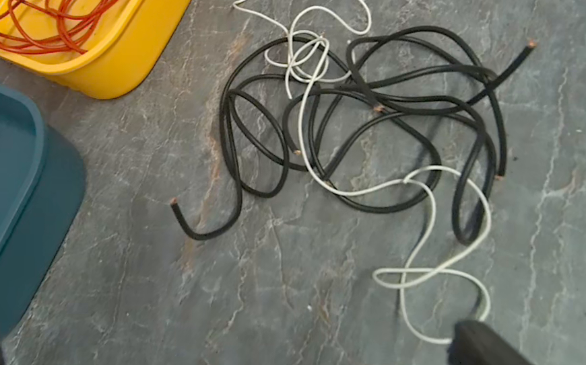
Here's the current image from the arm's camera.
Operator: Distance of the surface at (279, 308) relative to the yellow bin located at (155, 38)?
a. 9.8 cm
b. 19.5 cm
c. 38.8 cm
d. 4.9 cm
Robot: b
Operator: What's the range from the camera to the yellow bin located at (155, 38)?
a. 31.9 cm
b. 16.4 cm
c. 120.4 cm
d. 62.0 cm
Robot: a
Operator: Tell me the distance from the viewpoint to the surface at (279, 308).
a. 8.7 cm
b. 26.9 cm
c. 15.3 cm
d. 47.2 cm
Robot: b
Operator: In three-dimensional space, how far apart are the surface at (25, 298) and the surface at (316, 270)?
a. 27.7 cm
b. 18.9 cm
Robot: b
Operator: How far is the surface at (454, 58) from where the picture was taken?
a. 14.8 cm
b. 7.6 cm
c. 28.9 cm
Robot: c
